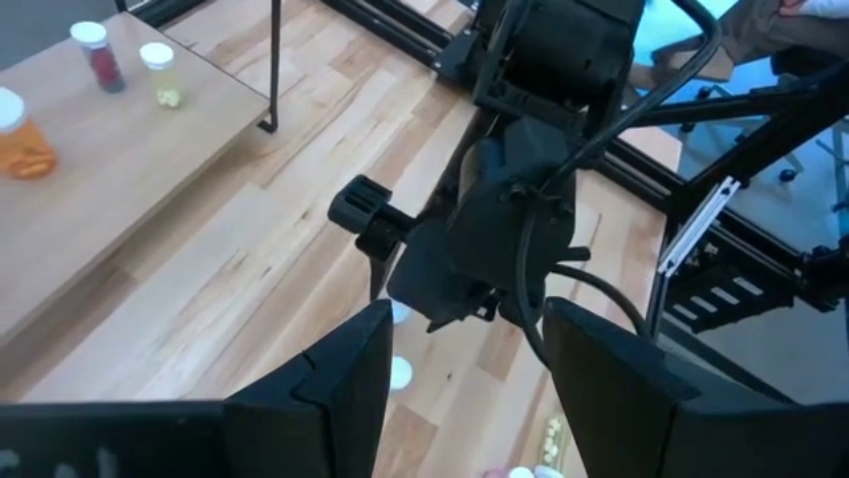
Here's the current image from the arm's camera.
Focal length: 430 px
Query: Please state the horizontal and vertical adjustment that aligns the gripper's axis with the orange bottle at pixel <28, 154>. A rough figure will do. Reply in plain English.
Result: 13 in left and 0 in up in the gripper's own frame.
Query: Would you say the yellow bottle at pixel <157, 53> is left or right of the gripper? Reply in plain English.
Result: Left, I think.
Query: Tell me how much farther the gripper must advance to line up with the yellow bottle at pixel <157, 53>. A rough figure will do. Reply in plain English.
Result: Still 13 in.
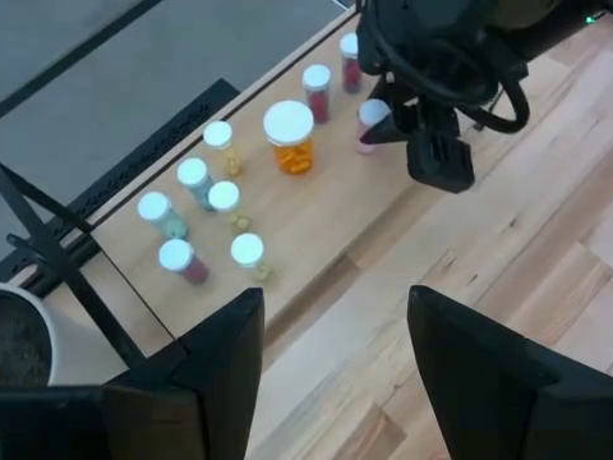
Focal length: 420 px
Query: Would you say the white round cap at pixel <175, 254> is left or right of the gripper? Reply in plain English.
Result: Left, I think.
Query: Tell me how much farther the gripper must advance to line up with the white round cap at pixel <175, 254>. A rough figure will do. Reply in plain English.
Result: Still 8 in.
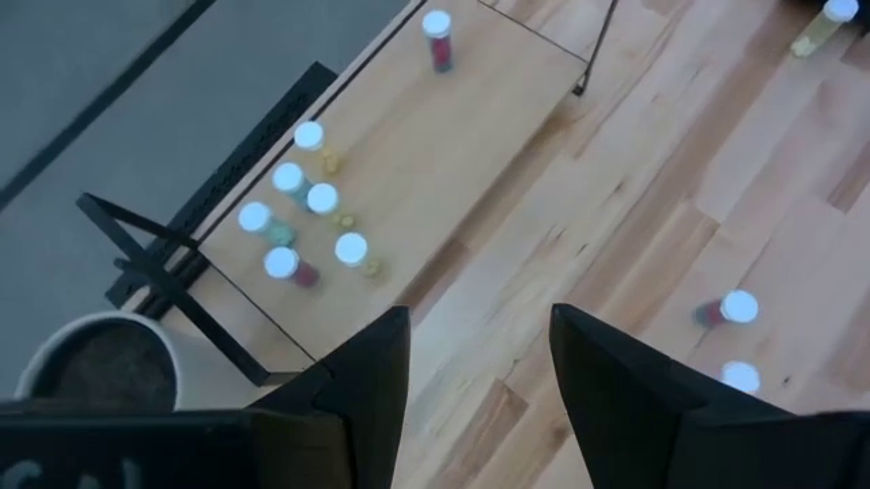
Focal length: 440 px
Query: Would you say the yellow bottle at pixel <309, 131> is left or right of the gripper? Reply in plain English.
Result: Left, I think.
Query: Tell me how much farther the gripper must advance to line up with the yellow bottle at pixel <309, 131>. A rough figure will do. Reply in plain English.
Result: Still 12 in.
